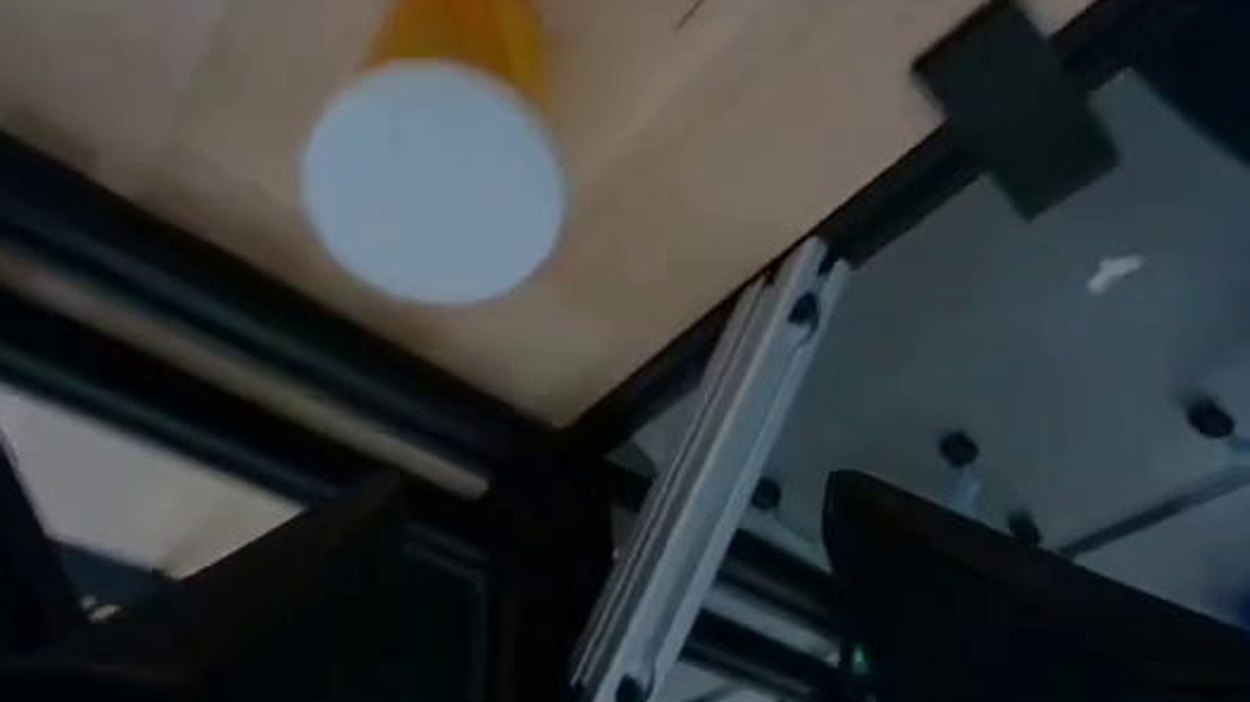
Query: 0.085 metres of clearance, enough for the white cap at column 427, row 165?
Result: yes
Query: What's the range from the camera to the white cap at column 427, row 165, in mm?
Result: 128 millimetres
